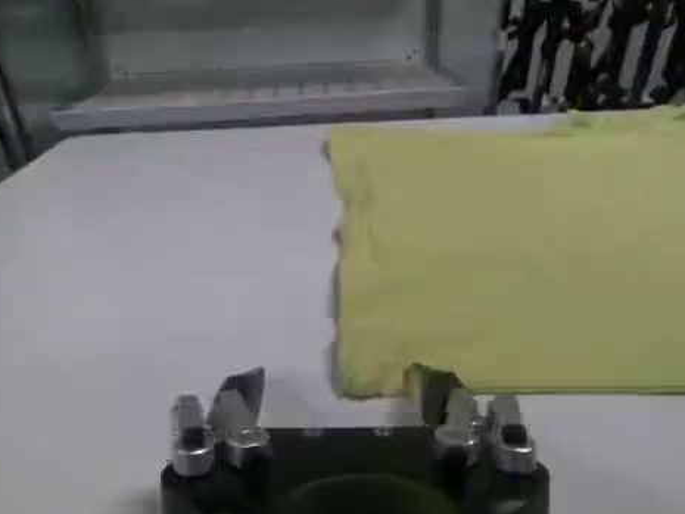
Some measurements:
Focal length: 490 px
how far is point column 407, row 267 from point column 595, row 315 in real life 11.0cm
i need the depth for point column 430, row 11 128.8cm
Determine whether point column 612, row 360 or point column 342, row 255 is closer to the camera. point column 612, row 360
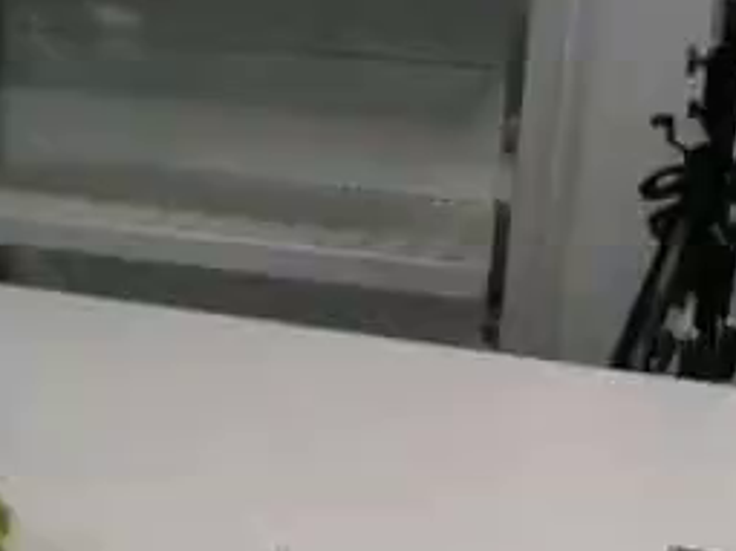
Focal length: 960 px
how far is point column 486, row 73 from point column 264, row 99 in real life 34.9cm
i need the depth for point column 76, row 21 158.9cm
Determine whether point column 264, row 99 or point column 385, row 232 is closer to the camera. point column 385, row 232
